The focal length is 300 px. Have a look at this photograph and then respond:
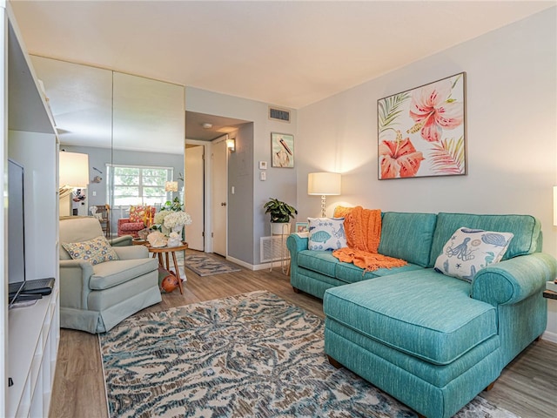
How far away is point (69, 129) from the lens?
3.05 meters

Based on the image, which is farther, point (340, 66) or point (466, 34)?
point (340, 66)

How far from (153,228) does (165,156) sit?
34.7 inches

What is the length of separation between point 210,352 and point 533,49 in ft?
10.5

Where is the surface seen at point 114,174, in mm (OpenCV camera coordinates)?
(-1817, -381, 3336)

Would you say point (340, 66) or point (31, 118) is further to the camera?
point (340, 66)

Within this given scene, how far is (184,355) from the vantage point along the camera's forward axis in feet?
6.46

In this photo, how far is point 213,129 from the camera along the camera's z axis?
4688mm

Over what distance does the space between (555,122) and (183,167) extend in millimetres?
3569

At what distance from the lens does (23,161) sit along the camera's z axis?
170cm

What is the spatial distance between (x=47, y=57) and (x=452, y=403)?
410cm

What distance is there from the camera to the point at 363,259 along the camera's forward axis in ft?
8.57

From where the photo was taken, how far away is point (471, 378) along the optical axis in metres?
1.43

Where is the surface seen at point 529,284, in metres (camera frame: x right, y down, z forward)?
(1.36, 0.41, 1.63)

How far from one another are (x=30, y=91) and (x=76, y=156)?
2.15m

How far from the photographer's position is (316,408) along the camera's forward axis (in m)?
1.49

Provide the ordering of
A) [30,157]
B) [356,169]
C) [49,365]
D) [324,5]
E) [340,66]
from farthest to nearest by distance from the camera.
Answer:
[356,169] → [340,66] → [324,5] → [30,157] → [49,365]

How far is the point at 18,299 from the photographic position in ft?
4.44

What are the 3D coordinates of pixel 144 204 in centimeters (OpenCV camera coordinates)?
(-158, -6, 355)

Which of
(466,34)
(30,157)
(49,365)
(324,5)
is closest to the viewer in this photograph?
(49,365)

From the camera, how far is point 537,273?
1747 mm

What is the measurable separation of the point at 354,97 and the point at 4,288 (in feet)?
12.1
